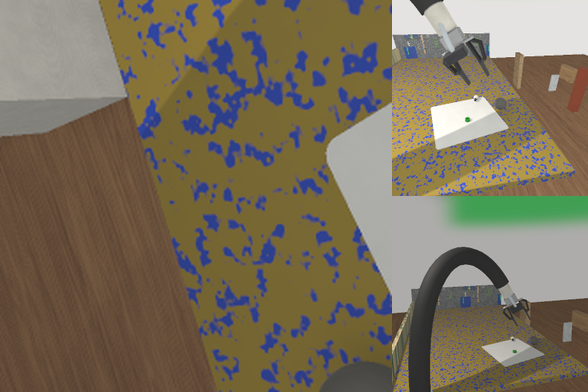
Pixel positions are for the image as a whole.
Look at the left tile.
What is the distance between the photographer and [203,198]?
1.140 feet

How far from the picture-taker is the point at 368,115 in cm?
26.7

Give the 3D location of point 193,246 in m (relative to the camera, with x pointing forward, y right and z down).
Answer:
(0.360, 0.000, 0.031)

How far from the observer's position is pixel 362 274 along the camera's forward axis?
11.15 inches

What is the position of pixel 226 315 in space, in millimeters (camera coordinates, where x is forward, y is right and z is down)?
(352, 19, 72)

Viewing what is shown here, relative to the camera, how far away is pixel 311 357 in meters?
0.315

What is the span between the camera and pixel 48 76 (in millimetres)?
1475

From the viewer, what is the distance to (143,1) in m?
0.351

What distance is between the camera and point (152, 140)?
36.7 centimetres

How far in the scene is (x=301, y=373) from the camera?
322mm

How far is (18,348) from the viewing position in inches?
88.62
